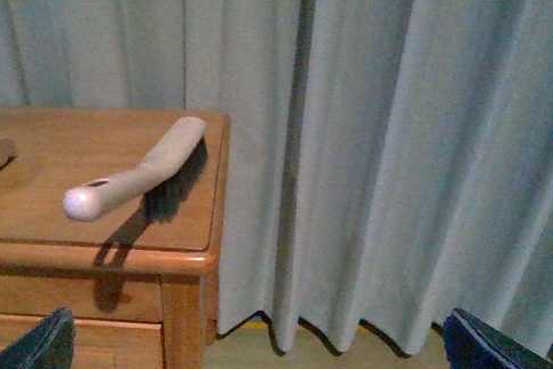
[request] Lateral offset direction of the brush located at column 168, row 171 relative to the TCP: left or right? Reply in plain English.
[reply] For the brush located at column 168, row 171, it's left.
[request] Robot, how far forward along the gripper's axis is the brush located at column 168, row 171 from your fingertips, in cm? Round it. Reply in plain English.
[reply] About 32 cm, forward only.
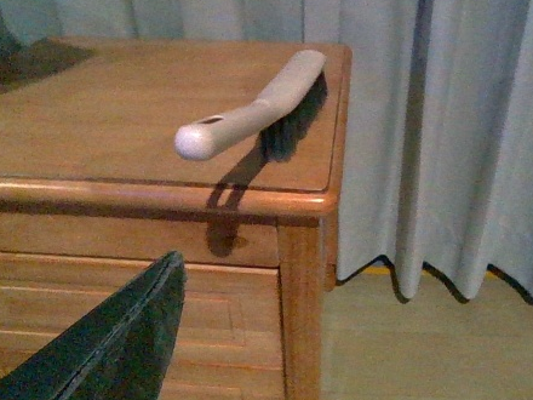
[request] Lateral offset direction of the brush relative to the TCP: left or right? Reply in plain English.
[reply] For the brush, it's left.
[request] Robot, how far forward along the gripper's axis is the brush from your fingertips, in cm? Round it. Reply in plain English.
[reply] About 31 cm, forward only.
